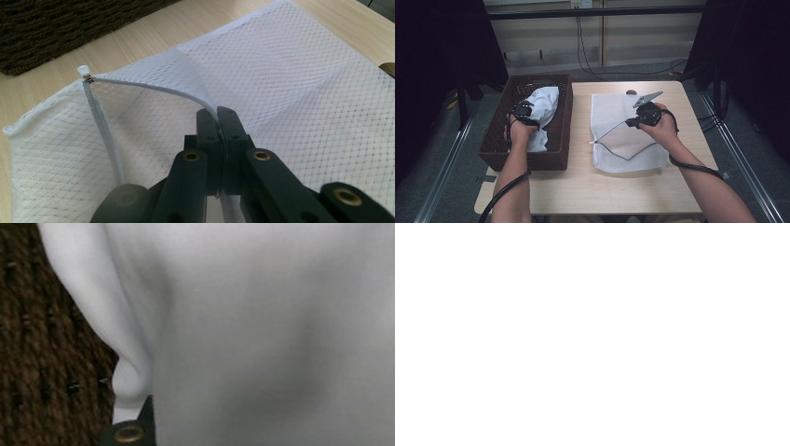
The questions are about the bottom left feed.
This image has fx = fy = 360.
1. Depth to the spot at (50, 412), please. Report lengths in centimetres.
~12.8 cm.
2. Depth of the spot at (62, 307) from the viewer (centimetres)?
~13.6 cm.
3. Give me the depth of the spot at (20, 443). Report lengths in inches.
~4.9 in.
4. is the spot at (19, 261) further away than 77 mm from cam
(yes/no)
Yes.
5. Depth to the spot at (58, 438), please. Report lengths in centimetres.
~12.5 cm.
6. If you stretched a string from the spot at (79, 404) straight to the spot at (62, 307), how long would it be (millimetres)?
~36 mm.
